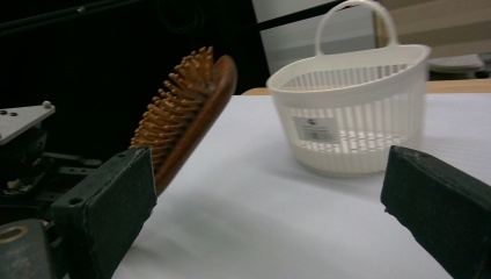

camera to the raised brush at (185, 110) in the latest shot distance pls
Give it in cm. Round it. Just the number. 18
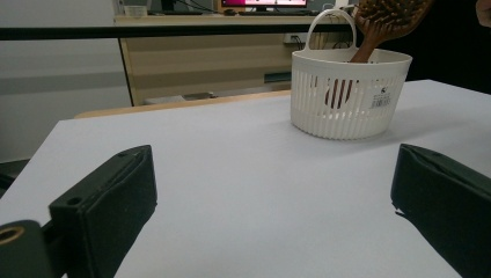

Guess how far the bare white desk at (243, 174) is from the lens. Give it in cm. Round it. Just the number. 27
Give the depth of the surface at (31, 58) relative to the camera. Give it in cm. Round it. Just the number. 112
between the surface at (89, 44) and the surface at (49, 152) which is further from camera surface at (89, 44)
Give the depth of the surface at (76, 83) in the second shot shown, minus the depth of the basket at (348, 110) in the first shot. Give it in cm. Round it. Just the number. 100
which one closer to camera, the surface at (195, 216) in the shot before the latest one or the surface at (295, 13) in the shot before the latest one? surface at (195, 216) in the shot before the latest one
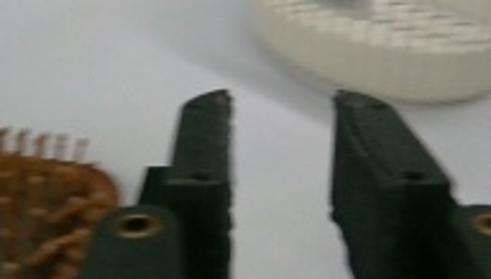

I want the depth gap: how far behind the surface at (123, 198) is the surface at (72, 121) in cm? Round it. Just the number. 3
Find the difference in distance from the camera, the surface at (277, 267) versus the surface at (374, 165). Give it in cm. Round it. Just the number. 11
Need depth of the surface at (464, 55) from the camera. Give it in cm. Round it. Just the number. 22
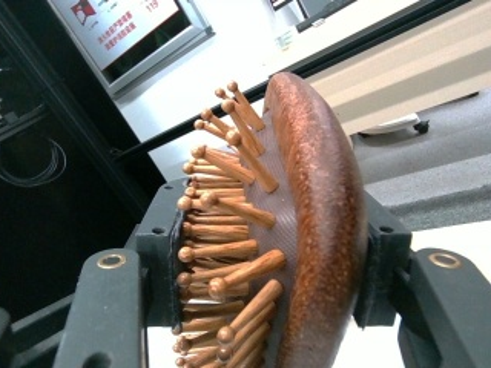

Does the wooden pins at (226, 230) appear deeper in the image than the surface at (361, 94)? No
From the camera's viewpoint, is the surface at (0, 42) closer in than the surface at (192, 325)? No
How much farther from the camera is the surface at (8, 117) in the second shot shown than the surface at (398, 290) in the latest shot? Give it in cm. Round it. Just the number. 109
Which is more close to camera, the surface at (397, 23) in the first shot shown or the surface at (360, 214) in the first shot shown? surface at (360, 214) in the first shot shown
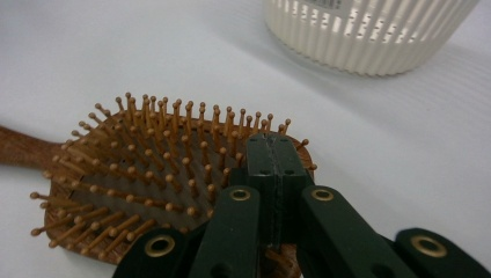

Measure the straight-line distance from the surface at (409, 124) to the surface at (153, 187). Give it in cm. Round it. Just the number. 16
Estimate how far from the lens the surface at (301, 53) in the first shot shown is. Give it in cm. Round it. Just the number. 159
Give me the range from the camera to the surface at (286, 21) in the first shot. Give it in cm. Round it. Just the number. 122
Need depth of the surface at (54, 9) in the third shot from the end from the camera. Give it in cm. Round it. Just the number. 32
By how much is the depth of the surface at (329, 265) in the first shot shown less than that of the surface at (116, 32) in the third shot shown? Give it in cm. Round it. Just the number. 11
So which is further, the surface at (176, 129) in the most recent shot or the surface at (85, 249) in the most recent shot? surface at (176, 129) in the most recent shot
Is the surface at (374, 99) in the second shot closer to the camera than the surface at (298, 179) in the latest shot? No
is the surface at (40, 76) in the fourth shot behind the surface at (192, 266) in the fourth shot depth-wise Yes
